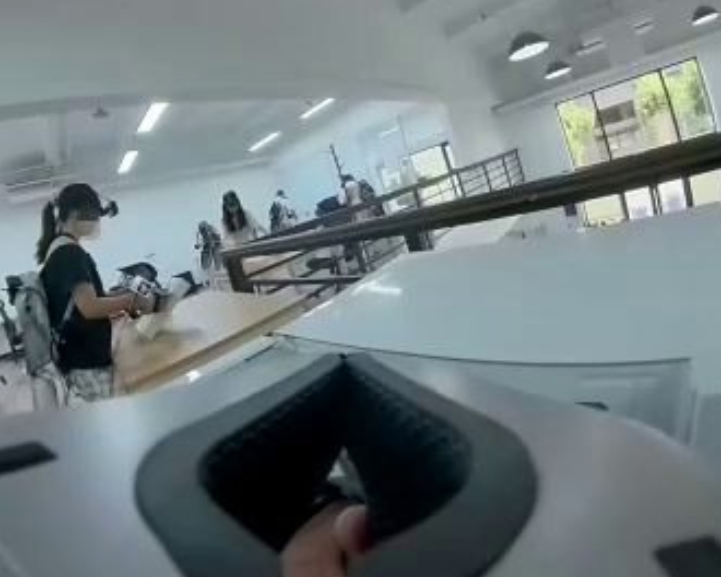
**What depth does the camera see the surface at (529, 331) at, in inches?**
Close to 8.8 inches.

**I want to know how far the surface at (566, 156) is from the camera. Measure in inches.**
The camera is 183.4 inches from the surface at (566, 156).

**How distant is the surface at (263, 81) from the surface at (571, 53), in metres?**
Just about 5.278 metres.

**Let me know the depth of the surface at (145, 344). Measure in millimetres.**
Roughly 1321 millimetres.

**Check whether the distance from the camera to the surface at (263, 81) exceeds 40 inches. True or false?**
true

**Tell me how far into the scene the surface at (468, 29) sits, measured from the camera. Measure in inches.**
That's 155.2 inches.

